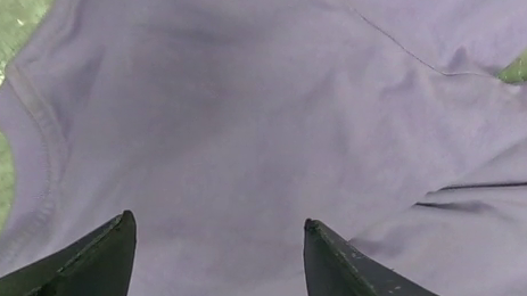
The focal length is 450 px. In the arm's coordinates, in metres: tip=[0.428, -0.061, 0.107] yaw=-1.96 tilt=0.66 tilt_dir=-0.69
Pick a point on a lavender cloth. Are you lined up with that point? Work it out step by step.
Lavender cloth: at (244, 68)
Where the gripper would land, going straight down: (187, 163)
Error right in the picture ≈ 0.031 m
Error up in the picture ≈ 0.049 m
Picture right, in the arm's axes = (cos(yaw), sin(yaw)) = (cos(-1.96), sin(-1.96)) = (-0.379, -0.925)
Picture up, in the arm's axes = (-sin(yaw), cos(yaw)) = (0.925, -0.379)
Move = error right × picture right + error up × picture up = 0.031 × (-0.379, -0.925) + 0.049 × (0.925, -0.379) = (0.034, -0.047) m
Goal = tip + move = (0.428, -0.061) + (0.034, -0.047) = (0.462, -0.108) m
Distance to move = √(0.034² + (-0.047)²) = 0.058 m
Lined up (within 0.02 m)? 0.058 ≥ 0.02, so no
